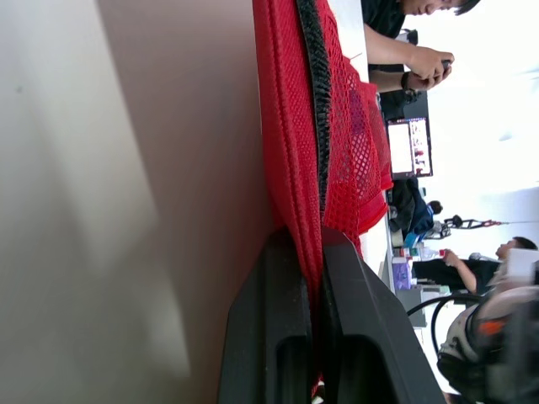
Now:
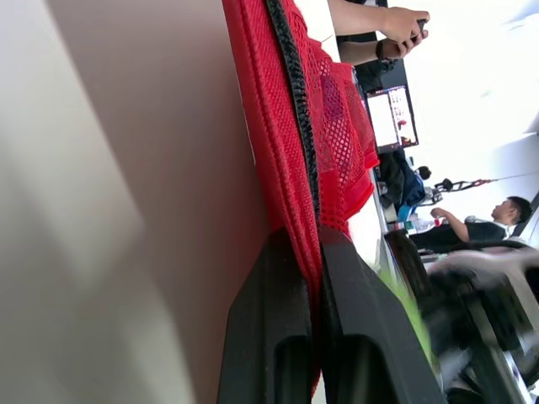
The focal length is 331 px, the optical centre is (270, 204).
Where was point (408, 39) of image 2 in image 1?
[431, 77]
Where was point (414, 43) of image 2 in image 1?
[436, 81]
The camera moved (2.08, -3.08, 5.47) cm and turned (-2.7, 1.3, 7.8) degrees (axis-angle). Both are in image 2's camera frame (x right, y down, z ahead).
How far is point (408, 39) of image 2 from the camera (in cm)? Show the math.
Match in image 1: (431, 77)
Lens distortion: small
Without the rotation = (431, 77) rotated by (2.7, -1.3, -7.8) degrees = (405, 40)
Shift in x = 405 - 408 = -3 px, too small to triangulate
Estimated depth ≈ 91.1 cm
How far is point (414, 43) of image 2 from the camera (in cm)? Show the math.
Match in image 1: (436, 81)
Lens distortion: small
Without the rotation = (436, 81) rotated by (2.7, -1.3, -7.8) degrees = (411, 43)
Shift in x = 411 - 414 = -3 px, too small to triangulate
Estimated depth ≈ 91.9 cm
